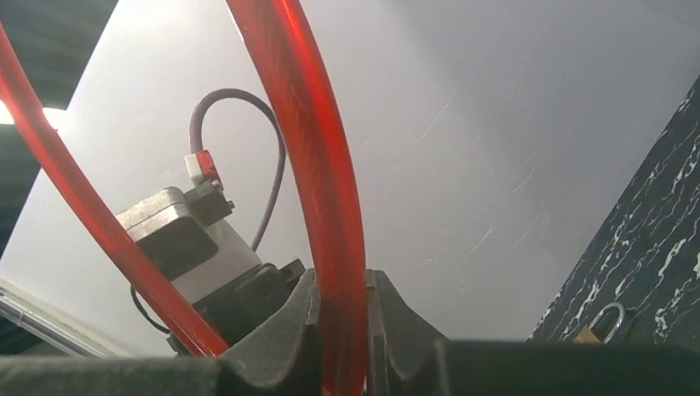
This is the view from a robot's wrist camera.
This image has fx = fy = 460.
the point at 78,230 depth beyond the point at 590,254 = 171 mm
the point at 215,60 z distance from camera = 849 mm
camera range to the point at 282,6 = 84 mm
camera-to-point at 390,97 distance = 824 mm
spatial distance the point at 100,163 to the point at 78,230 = 141 mm
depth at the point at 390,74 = 821 mm
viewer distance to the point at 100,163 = 889 mm
